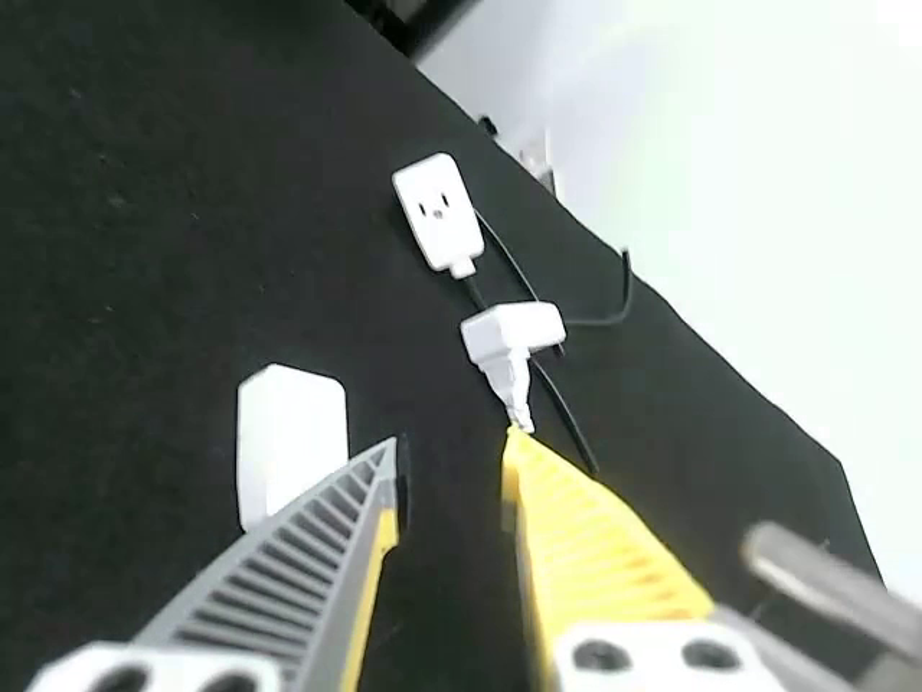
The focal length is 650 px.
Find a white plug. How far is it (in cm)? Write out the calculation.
Location: (430, 188)
Edges: (419, 162), (467, 276)
Apparent size = √((467 − 419)² + (276 − 162)²) = 124 px
Real size ≈ 5.8 cm
Distance from the camera = focal length × real size / apparent size = 650 × 5.8 / 124 = 30.4 cm
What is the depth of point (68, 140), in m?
0.206
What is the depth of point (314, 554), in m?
0.097
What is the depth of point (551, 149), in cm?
137.5
